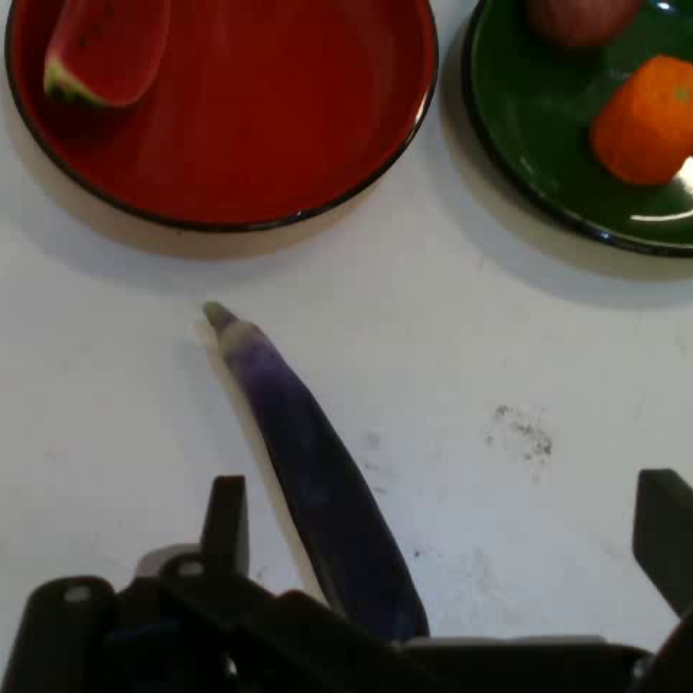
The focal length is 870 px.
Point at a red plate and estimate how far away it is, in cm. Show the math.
Pixel: (246, 215)
Edge pixels: (22, 115), (423, 115)
Size in the image = 423 - 22 = 401 px
True size ≈ 21.9 cm
Depth = focal length · true size / size in the image = 870 · 21.9 / 401 = 47.5 cm
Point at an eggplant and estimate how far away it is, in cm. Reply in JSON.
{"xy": [314, 462], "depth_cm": 42.8}
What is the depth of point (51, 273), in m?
0.49
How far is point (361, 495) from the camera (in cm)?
42.4
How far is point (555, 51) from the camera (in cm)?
55.1
